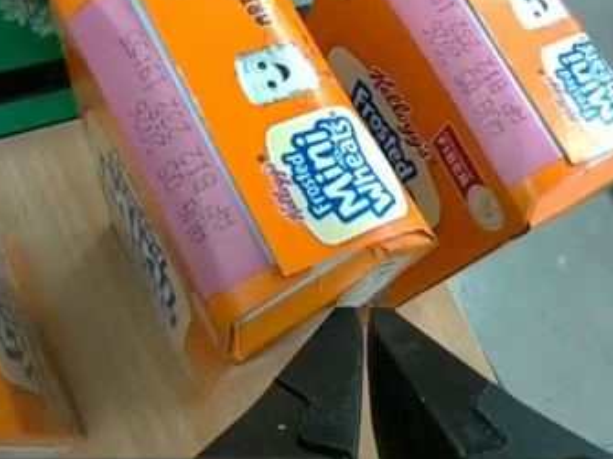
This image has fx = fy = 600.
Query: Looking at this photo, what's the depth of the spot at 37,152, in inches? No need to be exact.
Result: About 9 inches.
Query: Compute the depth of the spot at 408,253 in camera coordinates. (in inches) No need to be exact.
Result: About 4 inches.
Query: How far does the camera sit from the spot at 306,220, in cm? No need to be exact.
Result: About 9 centimetres.
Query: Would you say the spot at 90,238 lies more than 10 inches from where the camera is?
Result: No.
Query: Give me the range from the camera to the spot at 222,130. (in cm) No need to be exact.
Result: About 10 centimetres.
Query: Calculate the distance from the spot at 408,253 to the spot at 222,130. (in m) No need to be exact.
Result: About 0.04 metres.
